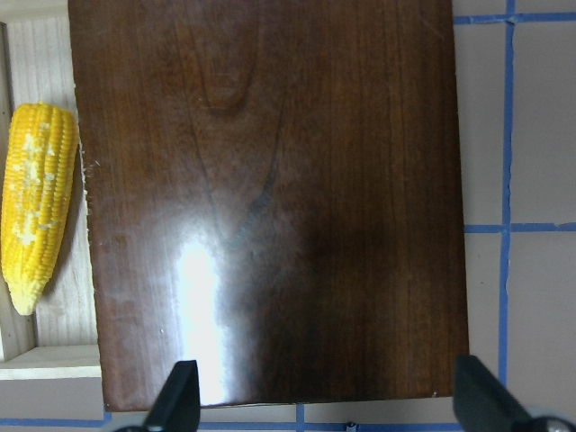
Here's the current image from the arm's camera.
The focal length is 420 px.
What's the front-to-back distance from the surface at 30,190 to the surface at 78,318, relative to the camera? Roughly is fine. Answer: Around 55 mm, I think.
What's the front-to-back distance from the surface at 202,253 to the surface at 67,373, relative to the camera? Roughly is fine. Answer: Around 51 mm, I think.
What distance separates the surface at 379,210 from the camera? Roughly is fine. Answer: Roughly 281 mm from the viewpoint.
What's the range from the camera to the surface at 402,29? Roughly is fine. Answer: I'd estimate 276 mm.
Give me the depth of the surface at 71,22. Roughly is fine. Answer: Around 284 mm.
